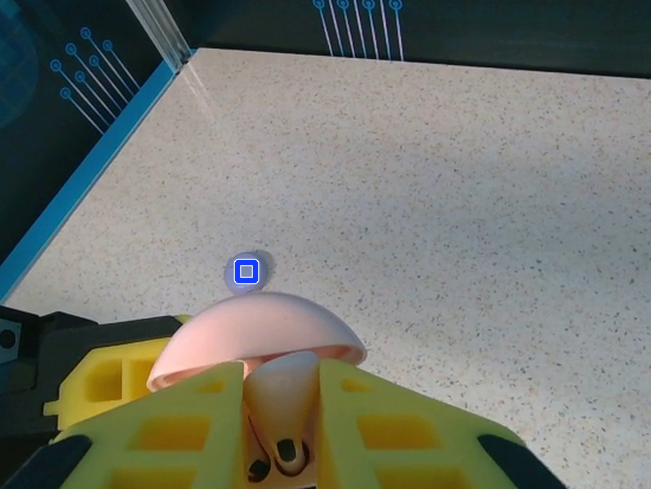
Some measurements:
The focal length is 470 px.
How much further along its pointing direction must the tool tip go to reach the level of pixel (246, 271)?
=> I'd say 36.2 cm.
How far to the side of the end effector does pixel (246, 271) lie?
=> Approximately 3.3 cm left.
